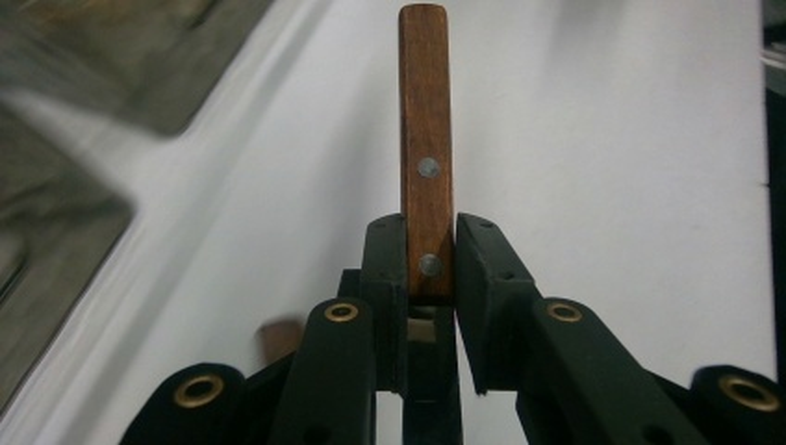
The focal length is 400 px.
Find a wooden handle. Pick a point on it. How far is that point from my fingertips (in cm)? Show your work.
Where the fingertips would meet: pixel (427, 249), depth ~ 11.4 cm
Wooden handle: pixel (423, 76), depth ~ 10.6 cm
Forward = object depth - fingertip depth = 10.6 - 11.4 = -0.8 cm
Right of the fingertips ~ -0.2 cm
Down from the fingertips ~ -4.6 cm
Distance = sqrt(forward**2 + right**2 + down**2) = sqrt((-0.8)**2 + (-0.2)**2 + (-4.6)**2) = 4.7 cm
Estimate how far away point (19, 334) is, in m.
0.135
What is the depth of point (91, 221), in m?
0.155
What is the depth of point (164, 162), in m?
0.181
